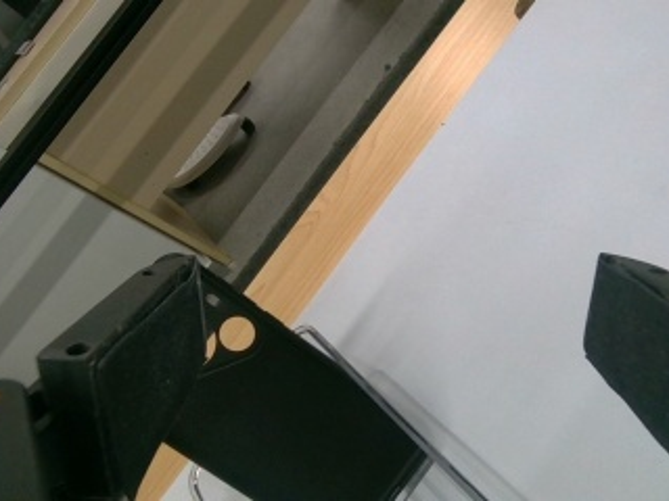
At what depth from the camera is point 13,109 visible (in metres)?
0.997

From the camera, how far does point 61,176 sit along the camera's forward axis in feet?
3.677

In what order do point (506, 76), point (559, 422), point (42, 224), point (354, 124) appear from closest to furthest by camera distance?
point (559, 422) → point (506, 76) → point (42, 224) → point (354, 124)

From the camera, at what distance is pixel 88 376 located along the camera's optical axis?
6.1 centimetres

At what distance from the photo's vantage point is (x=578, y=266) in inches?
9.36

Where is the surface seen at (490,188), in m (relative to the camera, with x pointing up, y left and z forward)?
(0.040, -0.101, 0.292)

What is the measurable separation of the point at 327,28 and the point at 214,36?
802 mm

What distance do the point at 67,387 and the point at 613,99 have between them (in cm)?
31.2

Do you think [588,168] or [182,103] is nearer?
[588,168]

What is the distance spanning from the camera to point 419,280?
0.293 meters

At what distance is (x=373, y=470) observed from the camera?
231 mm

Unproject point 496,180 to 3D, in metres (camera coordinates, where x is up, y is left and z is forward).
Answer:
(0.046, -0.106, 0.293)

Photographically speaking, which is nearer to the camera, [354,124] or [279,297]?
[279,297]

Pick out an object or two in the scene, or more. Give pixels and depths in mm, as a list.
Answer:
- case [289, 416]: 228 mm

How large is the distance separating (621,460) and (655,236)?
0.357 ft

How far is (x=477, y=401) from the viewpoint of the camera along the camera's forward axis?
23.7cm

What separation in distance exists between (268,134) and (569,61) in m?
1.540

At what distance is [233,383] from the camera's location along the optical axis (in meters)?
0.226
